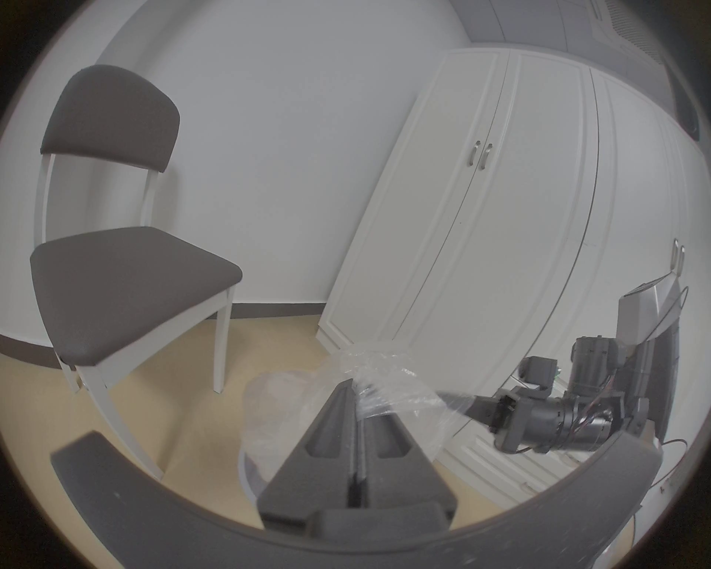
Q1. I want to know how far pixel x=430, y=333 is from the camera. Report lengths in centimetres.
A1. 62.1 cm

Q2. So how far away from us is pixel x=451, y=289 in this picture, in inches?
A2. 23.0 in

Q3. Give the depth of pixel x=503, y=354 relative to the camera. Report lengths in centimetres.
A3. 46.0 cm

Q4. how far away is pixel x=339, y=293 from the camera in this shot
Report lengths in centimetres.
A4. 91.6 cm

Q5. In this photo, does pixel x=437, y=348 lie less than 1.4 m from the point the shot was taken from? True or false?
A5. True

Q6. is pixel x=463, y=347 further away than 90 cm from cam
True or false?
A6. False

